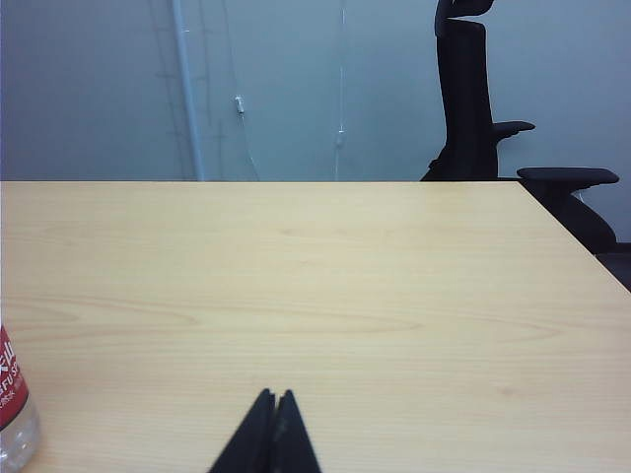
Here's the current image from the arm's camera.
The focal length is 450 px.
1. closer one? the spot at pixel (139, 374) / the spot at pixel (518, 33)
The spot at pixel (139, 374), it seems.
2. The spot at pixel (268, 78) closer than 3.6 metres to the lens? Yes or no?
yes
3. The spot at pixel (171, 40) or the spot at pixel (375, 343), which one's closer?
Closer: the spot at pixel (375, 343)
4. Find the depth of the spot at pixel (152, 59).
Close to 1.75 metres.
